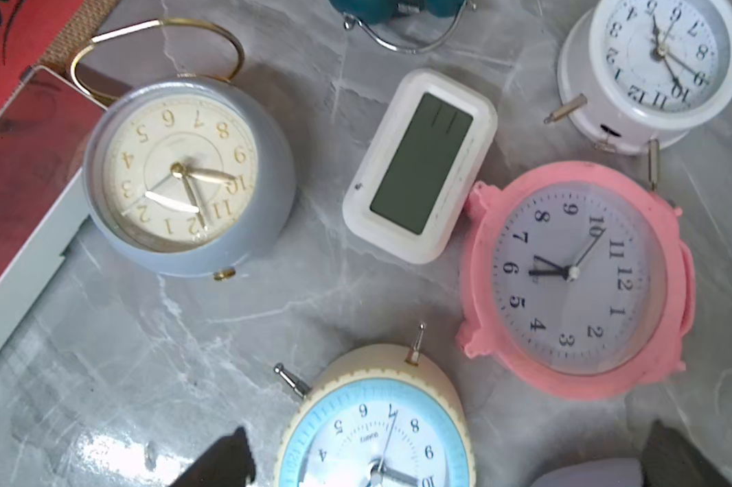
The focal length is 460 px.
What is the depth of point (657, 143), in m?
0.249
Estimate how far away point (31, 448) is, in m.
0.223
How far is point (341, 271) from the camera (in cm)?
24.9
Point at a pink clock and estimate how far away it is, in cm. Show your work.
Position in the image: (577, 264)
Edge pixels: (461, 274), (694, 287)
Apparent span = sqrt((694 - 461)**2 + (287 - 274)**2) = 233 px
Physical span ~ 11.2 cm
Depth = focal length * physical span / apparent span = 460 * 11.2 / 233 = 22.1 cm
